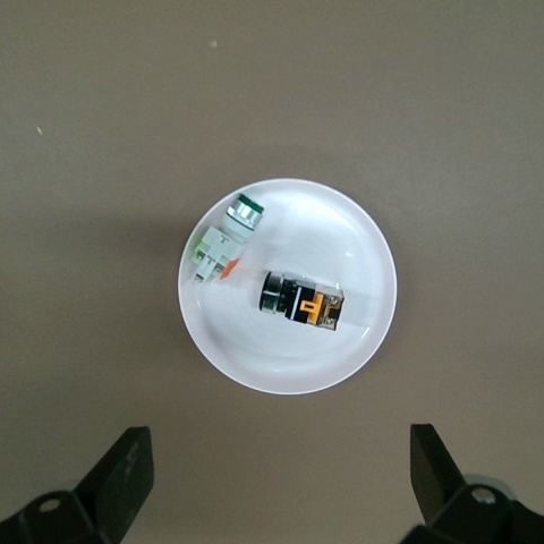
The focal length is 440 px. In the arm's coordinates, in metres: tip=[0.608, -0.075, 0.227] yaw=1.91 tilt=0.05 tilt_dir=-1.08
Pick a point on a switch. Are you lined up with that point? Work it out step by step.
Switch: at (302, 302)
Going straight down, the gripper lands at: (304, 318)
Error right in the image: about -0.003 m
Error up in the image: about 0.014 m
Image right, in the arm's axes = (cos(yaw), sin(yaw)) = (cos(1.91), sin(1.91)) = (-0.333, 0.943)
Image up, in the arm's axes = (-sin(yaw), cos(yaw)) = (-0.943, -0.333)
Move = error right * image right + error up * image up = -0.003 * (-0.333, 0.943) + 0.014 * (-0.943, -0.333) = (-0.012, -0.007) m
New position = tip + move = (0.608, -0.075) + (-0.012, -0.007) = (0.596, -0.082) m
Length of the move = sqrt((-0.012)^2 + (-0.007)^2) = 0.014 m
Lined up (within 0.02 m)? 0.014 < 0.02, so yes
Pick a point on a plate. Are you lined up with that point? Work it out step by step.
Plate: at (285, 366)
Going straight down, the gripper lands at: (304, 318)
Error right in the image: about -0.021 m
Error up in the image: about -0.052 m
Image right, in the arm's axes = (cos(yaw), sin(yaw)) = (cos(1.91), sin(1.91)) = (-0.333, 0.943)
Image up, in the arm's axes = (-sin(yaw), cos(yaw)) = (-0.943, -0.333)
Move = error right * image right + error up * image up = -0.021 * (-0.333, 0.943) + (-0.052) * (-0.943, -0.333) = (0.056, -0.002) m
New position = tip + move = (0.608, -0.075) + (0.056, -0.002) = (0.664, -0.077) m
Length of the move = sqrt(0.056^2 + (-0.002)^2) = 0.056 m
Lined up (within 0.02 m)? 0.056 >= 0.02, so no
